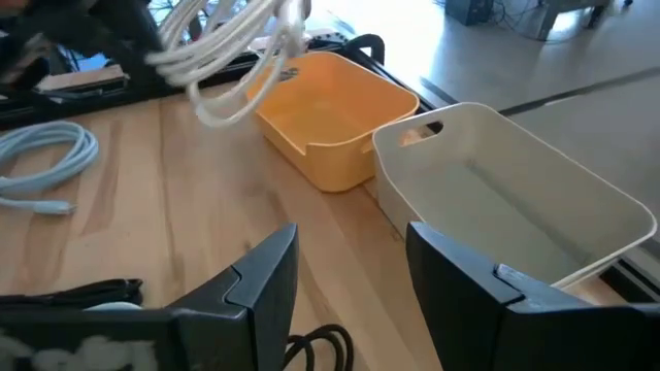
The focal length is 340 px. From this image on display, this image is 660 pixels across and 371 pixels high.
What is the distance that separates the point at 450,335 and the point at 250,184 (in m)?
0.34

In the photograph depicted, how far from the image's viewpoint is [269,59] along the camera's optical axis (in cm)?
23.8

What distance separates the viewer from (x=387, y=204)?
0.34 meters

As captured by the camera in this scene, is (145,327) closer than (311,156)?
Yes

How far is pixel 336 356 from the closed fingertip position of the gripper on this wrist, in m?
0.18

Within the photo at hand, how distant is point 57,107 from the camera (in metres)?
0.52

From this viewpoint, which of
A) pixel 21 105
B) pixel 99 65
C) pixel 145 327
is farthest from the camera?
pixel 99 65

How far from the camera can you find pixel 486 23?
322.2 cm

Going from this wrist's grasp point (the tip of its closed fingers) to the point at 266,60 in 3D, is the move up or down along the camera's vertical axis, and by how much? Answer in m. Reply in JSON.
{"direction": "up", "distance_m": 0.107}

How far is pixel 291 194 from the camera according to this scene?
0.38 meters

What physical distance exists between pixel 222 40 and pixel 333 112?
0.27m

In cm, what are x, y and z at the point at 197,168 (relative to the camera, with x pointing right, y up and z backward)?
(-16.7, 2.1, -42.4)

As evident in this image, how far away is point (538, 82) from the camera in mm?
2300

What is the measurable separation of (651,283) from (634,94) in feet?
8.61

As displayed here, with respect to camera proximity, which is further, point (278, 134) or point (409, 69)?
point (409, 69)

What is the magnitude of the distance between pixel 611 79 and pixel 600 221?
2769mm

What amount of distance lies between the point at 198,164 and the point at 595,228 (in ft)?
1.38

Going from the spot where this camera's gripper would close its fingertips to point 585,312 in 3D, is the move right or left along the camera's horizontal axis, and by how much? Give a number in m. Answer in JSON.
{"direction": "right", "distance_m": 0.026}

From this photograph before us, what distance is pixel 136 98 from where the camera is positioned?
553 millimetres

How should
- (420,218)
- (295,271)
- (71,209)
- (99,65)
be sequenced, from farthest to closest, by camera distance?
1. (99,65)
2. (71,209)
3. (420,218)
4. (295,271)

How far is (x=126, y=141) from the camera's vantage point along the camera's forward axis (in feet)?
1.55

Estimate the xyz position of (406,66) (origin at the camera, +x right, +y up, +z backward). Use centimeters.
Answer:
(60.2, 91.9, -258.2)

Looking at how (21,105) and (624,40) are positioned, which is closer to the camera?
(21,105)

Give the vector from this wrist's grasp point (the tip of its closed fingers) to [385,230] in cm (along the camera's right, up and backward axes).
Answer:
(4.6, -2.7, -23.0)

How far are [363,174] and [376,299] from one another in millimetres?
140

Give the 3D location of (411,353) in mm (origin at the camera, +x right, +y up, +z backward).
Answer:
(63, -128, -252)

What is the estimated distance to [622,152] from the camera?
1.72 m
